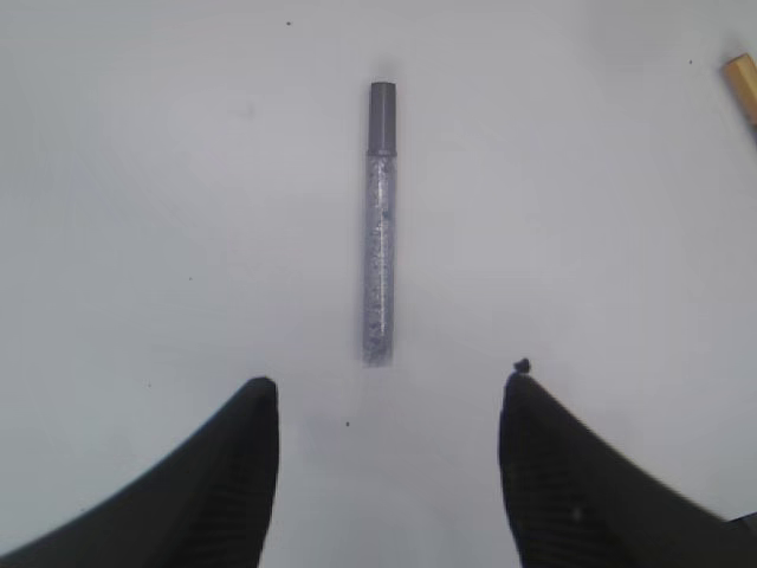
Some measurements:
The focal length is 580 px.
(1) gripper pushed 300 mm where it points... still short of the silver stick? Answer in JSON.
Solution: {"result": false}
(2) Sideways move to line up with the silver stick, please. (Unit: mm) Answer in JSON. Positive means right.
Solution: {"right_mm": -4}
